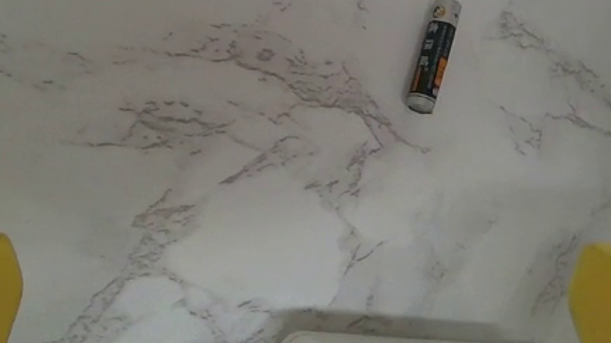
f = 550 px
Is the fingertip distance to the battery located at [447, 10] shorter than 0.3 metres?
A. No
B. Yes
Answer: B
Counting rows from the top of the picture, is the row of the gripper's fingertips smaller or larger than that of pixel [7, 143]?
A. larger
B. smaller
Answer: A
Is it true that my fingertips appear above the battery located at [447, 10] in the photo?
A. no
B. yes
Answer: A
